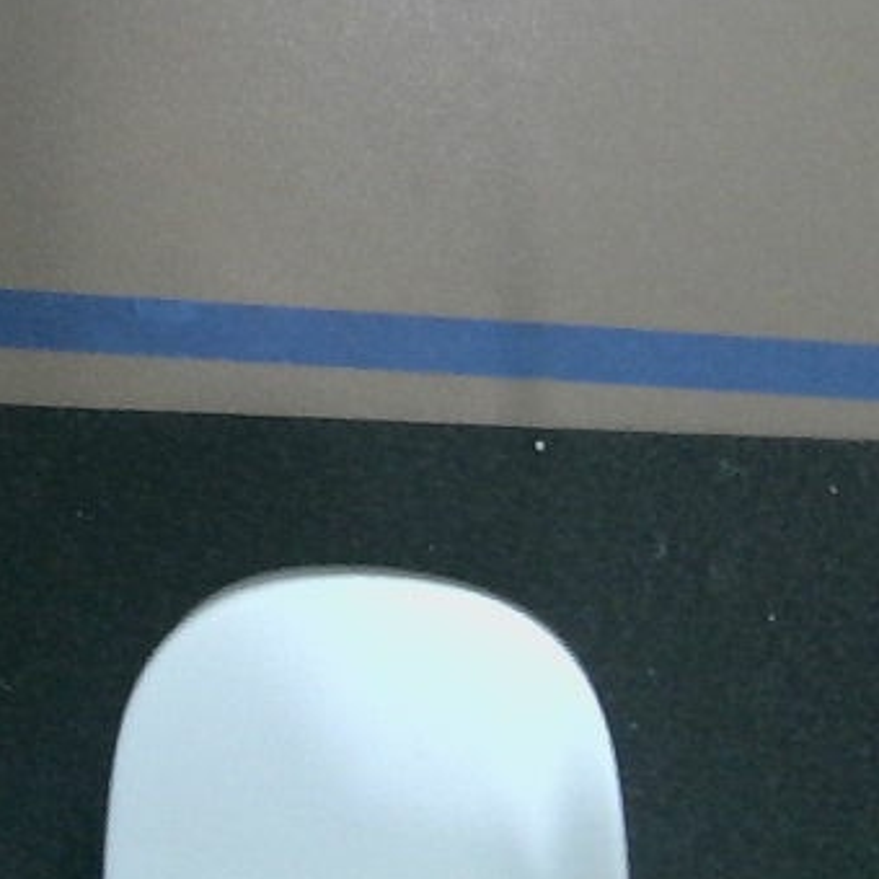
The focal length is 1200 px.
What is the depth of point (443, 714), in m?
0.147
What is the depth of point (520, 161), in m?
0.213
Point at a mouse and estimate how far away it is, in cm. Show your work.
Position in the image: (358, 748)
Endpoints: (117, 749), (614, 749)
Apparent span = 614 - 117 = 497 px
Actual span: about 6.2 cm
Distance = focal length * actual span / apparent span = 1200 * 6.2 / 497 = 15.0 cm
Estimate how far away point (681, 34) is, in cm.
22.2
